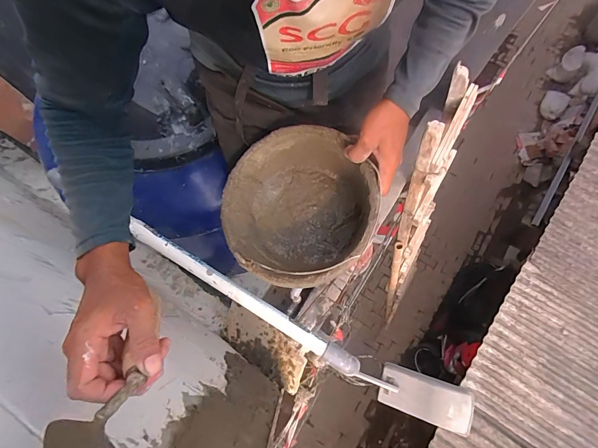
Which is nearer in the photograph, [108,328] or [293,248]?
[108,328]

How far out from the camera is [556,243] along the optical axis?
2.050 metres

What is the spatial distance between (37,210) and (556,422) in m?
2.588

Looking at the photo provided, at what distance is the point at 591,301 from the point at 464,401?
1396 millimetres

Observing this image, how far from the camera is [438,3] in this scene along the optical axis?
0.417m

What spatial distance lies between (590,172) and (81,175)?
105.50 inches

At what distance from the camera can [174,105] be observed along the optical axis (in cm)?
67.2

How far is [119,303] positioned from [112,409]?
3.59 inches

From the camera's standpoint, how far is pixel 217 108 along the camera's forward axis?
621 mm

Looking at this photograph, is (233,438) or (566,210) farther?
(566,210)

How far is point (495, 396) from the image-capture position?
1933mm

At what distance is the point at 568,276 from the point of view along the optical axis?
2.016m

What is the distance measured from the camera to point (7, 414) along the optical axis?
306mm

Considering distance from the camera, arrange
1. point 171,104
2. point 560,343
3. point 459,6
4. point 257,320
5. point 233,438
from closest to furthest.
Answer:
1. point 459,6
2. point 233,438
3. point 171,104
4. point 257,320
5. point 560,343

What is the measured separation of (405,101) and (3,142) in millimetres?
1698

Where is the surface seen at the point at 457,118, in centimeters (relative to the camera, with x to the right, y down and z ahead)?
(56.8, -38.1, 122.8)

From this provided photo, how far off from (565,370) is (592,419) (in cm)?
25.0

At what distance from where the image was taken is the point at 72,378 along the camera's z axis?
0.982 ft

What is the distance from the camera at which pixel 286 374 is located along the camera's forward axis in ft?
3.486

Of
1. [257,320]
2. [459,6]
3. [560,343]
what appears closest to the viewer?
[459,6]

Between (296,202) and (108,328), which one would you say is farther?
(296,202)

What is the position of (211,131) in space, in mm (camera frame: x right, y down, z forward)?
(-176, -186, 694)

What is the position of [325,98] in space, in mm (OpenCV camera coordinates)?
(43, -201, 550)
